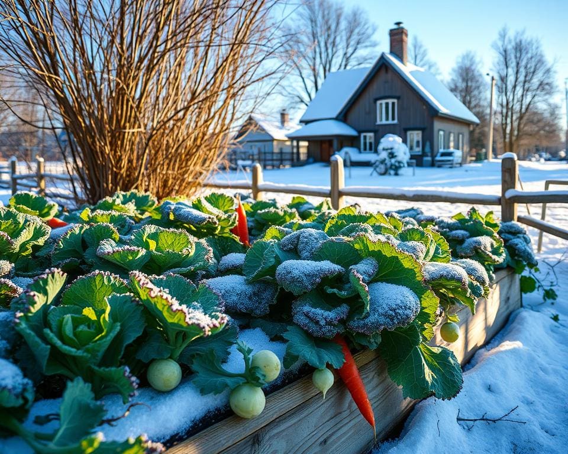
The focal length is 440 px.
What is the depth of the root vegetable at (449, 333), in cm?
153.5
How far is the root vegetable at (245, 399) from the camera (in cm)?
90.1
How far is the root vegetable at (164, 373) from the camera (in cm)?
90.6
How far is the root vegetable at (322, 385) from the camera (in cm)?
105.2
